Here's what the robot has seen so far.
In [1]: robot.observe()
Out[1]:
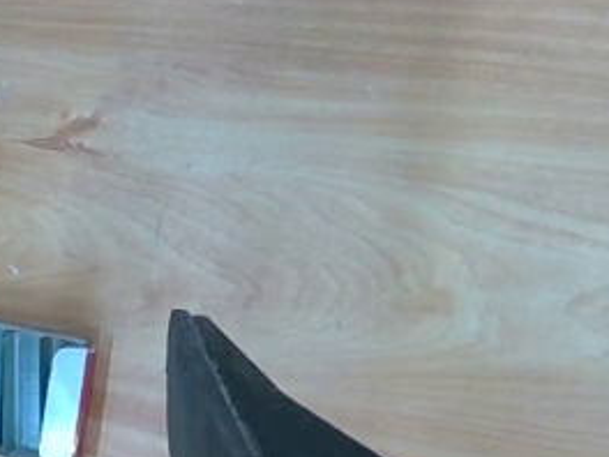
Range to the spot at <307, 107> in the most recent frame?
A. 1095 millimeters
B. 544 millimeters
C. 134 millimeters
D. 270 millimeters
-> D
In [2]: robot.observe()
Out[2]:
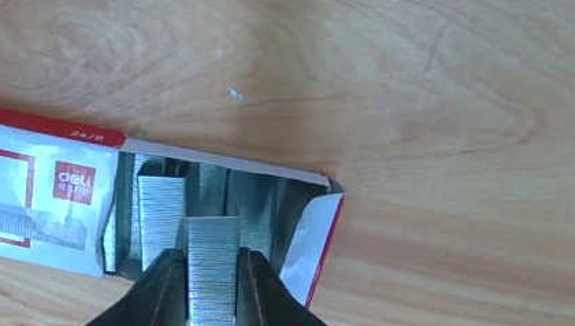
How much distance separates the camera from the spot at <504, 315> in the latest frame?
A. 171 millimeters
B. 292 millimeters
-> A
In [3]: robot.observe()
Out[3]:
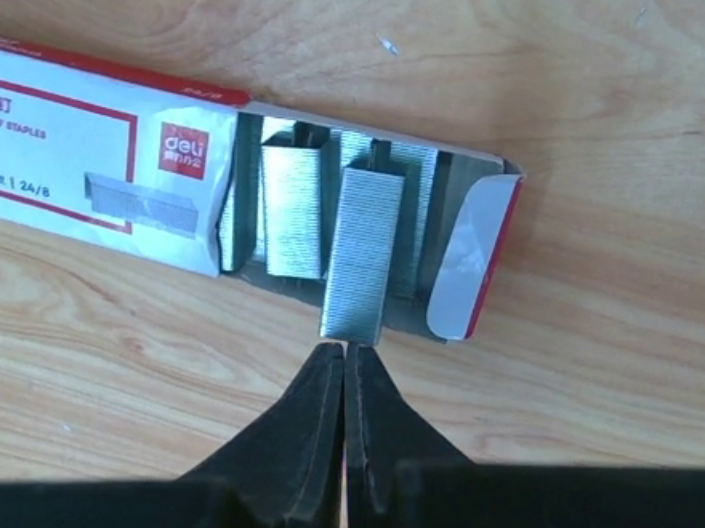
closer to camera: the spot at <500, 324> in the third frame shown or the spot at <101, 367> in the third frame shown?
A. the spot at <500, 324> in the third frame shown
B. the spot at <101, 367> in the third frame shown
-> A
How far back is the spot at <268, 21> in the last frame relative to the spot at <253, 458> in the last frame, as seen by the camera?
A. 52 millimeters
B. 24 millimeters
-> A
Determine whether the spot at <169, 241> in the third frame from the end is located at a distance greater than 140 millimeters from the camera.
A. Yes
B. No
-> A
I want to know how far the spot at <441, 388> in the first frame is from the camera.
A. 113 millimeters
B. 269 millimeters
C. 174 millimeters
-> B
